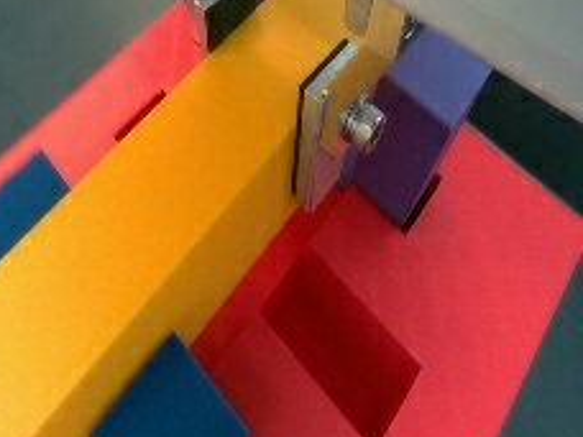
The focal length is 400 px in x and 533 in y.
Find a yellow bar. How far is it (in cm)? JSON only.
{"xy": [152, 244], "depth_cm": 10.0}
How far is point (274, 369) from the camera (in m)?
0.163
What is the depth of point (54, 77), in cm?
29.0
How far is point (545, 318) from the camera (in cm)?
17.0
